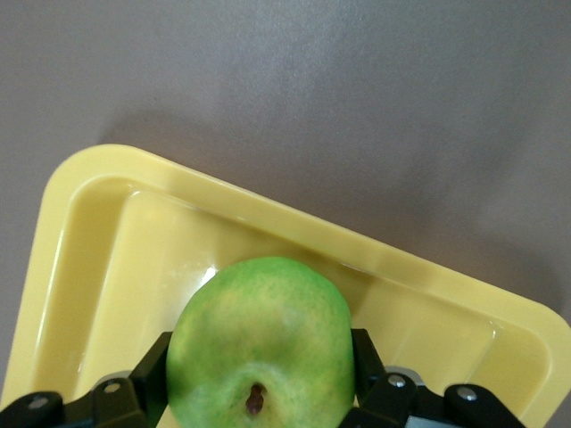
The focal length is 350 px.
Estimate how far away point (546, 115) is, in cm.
16.3
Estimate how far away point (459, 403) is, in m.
0.096
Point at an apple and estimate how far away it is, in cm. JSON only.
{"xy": [261, 343], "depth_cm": 12.0}
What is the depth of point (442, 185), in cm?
17.3
